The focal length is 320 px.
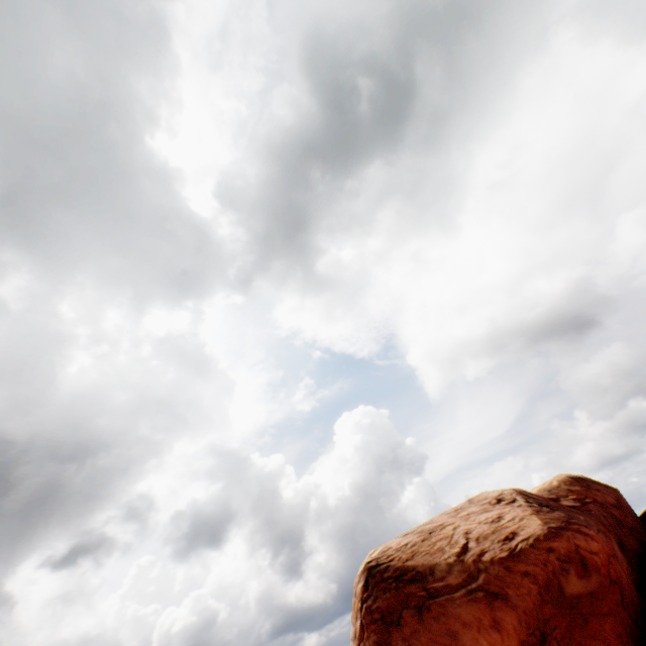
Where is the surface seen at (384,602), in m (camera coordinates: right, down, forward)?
(2.22, 10.15, 11.74)

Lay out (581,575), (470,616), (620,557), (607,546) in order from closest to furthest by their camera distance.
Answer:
(470,616), (581,575), (607,546), (620,557)

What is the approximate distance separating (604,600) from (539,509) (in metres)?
3.55

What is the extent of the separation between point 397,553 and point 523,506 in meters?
6.01

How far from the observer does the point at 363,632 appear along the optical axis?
11742mm

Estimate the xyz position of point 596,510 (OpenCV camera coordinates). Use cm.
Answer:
(1415, 970, 1673)

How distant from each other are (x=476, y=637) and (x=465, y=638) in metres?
0.33

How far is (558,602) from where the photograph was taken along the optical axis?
1038 cm

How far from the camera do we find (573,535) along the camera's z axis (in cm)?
1149

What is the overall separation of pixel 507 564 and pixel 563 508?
23.7 ft

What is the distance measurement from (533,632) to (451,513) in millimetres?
6865

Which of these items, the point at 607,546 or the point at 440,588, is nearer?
the point at 440,588

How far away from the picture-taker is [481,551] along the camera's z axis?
12016 millimetres

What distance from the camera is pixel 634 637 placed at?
10.9 meters

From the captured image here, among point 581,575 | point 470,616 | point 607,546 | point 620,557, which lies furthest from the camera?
point 620,557

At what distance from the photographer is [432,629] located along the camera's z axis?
34.2 ft

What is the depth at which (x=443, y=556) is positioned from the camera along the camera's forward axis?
40.4 feet

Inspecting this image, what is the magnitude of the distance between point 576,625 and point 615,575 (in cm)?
296

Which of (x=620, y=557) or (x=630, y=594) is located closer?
(x=630, y=594)

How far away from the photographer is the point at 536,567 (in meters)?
10.7

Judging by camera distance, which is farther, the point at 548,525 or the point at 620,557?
the point at 620,557

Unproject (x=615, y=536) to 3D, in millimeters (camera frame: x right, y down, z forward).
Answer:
(14129, 10322, 15617)

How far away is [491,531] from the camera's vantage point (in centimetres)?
1288
